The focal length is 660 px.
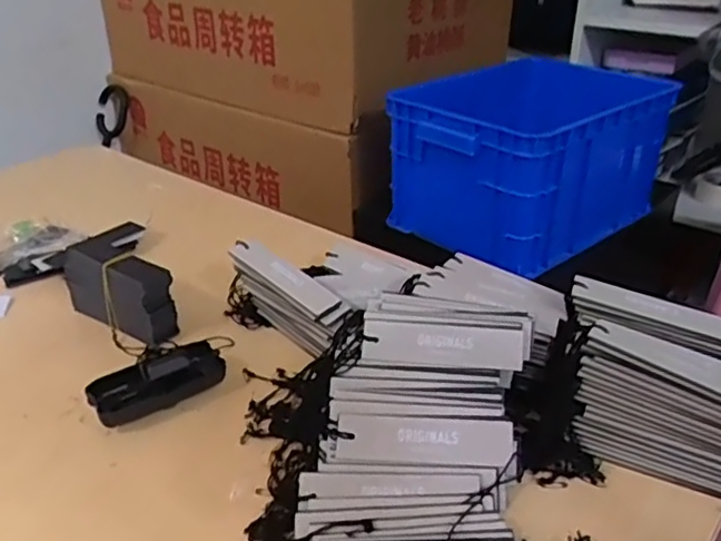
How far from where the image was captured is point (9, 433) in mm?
543

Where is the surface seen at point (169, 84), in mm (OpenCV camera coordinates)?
(-426, -417, 1481)

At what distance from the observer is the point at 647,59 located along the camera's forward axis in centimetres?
138.6

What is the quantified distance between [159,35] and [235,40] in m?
0.255

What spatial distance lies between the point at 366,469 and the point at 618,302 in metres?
0.256

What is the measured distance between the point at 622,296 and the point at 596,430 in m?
0.123

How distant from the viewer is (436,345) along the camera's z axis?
52.5 cm

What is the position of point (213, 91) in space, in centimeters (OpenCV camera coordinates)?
(-31.2, -37.8, 140.3)

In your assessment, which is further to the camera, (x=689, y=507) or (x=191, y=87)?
(x=191, y=87)

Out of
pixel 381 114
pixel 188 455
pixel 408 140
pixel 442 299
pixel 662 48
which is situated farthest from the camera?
pixel 662 48

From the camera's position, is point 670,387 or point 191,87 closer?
point 670,387

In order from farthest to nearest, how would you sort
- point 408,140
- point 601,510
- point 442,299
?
point 408,140
point 442,299
point 601,510

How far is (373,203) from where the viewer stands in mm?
1101

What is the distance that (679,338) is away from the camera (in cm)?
53.6

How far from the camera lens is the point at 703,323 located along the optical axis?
1.766 feet

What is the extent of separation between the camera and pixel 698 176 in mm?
1395

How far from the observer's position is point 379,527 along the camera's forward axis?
0.436 metres

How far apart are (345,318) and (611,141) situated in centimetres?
57.0

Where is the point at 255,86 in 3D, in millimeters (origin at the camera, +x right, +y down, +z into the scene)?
(-209, -366, 1318)

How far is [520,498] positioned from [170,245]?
53.5 centimetres

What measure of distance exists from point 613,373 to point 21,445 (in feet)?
1.521

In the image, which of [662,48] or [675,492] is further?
[662,48]

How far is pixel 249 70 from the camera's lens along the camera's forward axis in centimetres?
131.0
